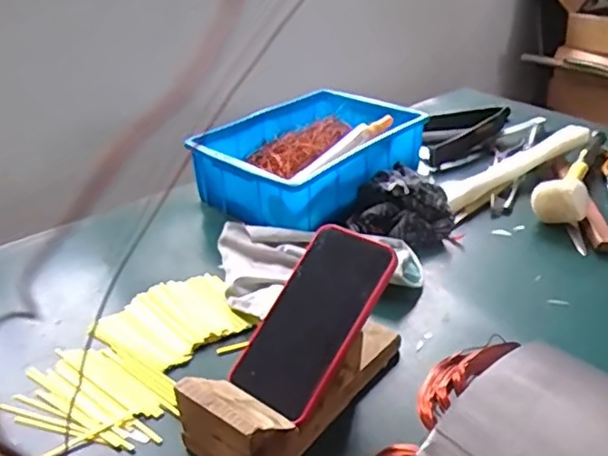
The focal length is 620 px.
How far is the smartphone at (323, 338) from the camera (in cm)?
51.1
